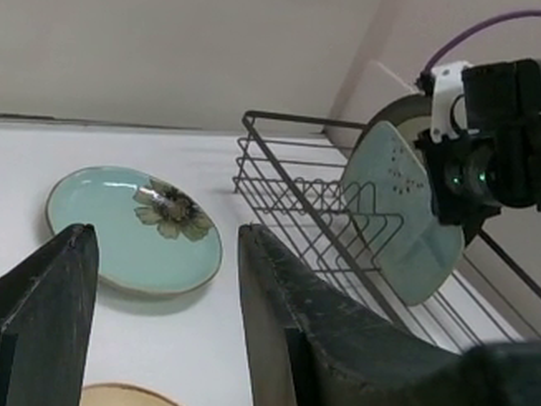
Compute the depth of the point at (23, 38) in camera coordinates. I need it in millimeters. 753 mm.
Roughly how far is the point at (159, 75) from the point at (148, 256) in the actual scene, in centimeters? 32.7 cm.
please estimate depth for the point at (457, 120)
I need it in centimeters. 63.3 cm.
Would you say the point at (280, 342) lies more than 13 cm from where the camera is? No.
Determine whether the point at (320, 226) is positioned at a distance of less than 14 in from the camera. No.
